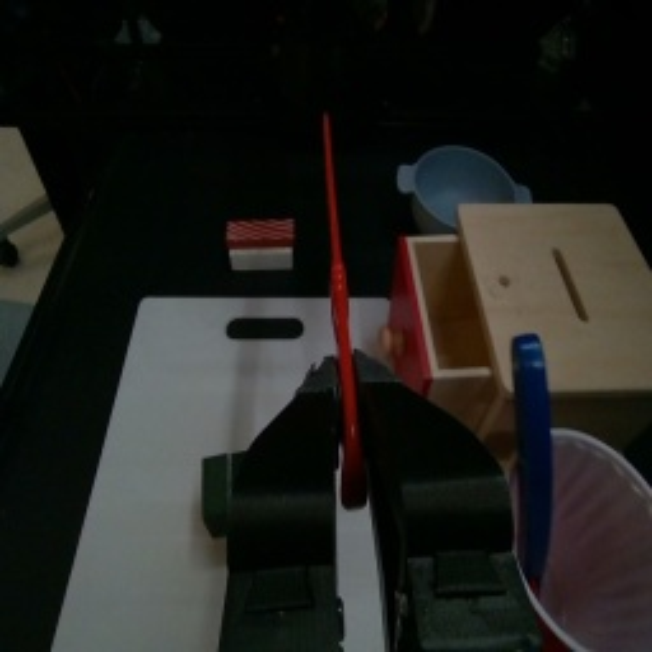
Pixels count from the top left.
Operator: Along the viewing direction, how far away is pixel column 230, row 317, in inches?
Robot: 15.4in
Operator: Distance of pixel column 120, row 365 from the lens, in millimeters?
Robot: 363mm
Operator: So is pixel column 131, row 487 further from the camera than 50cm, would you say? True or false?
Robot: false
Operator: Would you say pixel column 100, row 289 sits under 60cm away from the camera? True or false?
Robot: true
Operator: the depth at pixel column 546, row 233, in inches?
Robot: 12.3in
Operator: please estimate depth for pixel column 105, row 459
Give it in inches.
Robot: 12.6in
